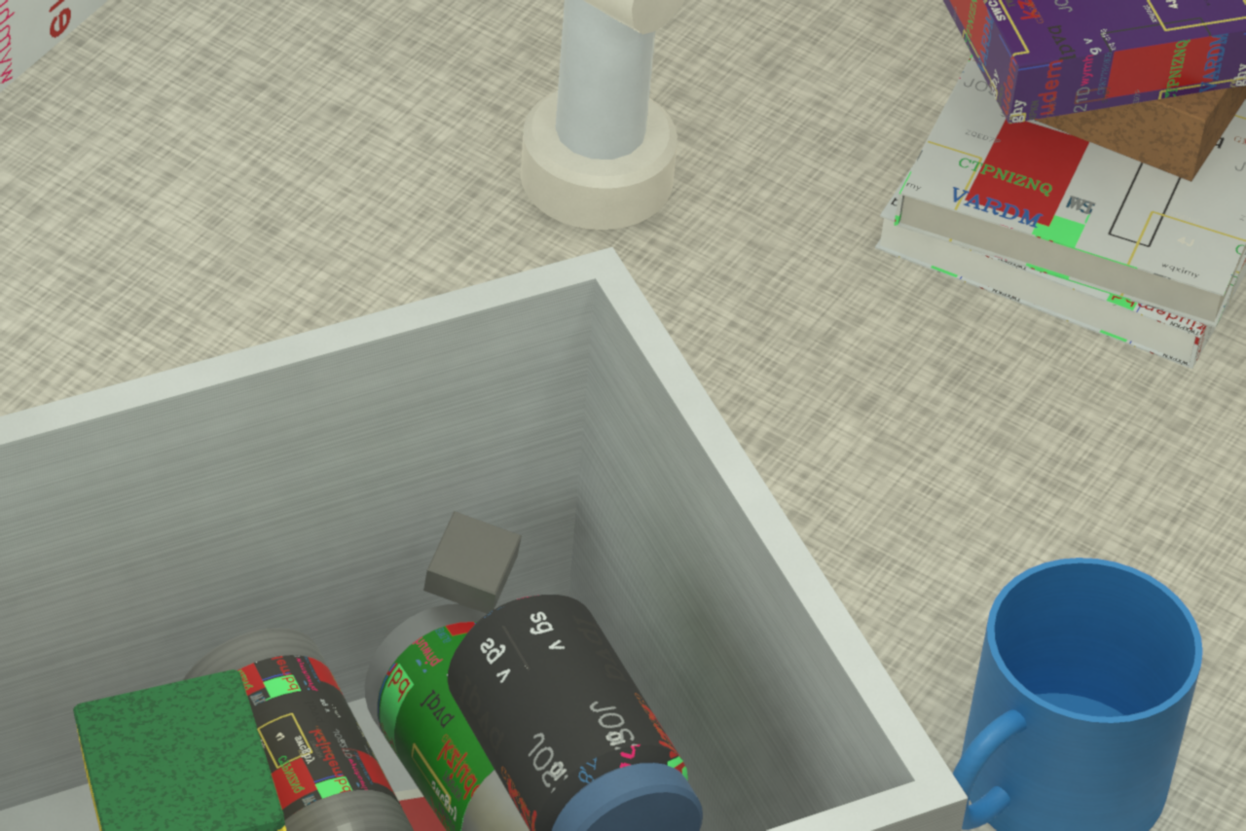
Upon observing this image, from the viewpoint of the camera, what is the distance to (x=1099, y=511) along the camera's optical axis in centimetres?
186.2

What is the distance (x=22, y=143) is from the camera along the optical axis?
1.983 meters

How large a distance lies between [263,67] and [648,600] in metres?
0.472

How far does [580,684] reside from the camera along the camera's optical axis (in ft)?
4.941

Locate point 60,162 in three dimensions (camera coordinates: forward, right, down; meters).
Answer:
(1.975, -0.269, -0.121)

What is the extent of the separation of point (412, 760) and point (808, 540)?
0.286 meters

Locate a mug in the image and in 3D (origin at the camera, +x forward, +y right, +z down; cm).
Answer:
(1085,667), at (176.7, 19.8, 10.8)

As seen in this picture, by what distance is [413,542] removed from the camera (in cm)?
169.7

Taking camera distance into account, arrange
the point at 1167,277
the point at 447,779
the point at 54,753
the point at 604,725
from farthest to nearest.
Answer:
1. the point at 1167,277
2. the point at 54,753
3. the point at 447,779
4. the point at 604,725

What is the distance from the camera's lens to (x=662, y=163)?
6.413 feet

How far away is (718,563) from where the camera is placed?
5.214 ft

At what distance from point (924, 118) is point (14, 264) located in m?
0.453

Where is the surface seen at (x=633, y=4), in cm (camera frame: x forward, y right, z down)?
(185.6, 0.5, -18.5)

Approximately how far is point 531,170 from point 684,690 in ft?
1.246

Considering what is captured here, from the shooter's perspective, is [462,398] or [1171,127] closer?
[462,398]

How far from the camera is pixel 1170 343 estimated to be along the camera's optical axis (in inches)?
75.88

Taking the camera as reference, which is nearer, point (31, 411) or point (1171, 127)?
point (31, 411)

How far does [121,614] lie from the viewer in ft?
5.406
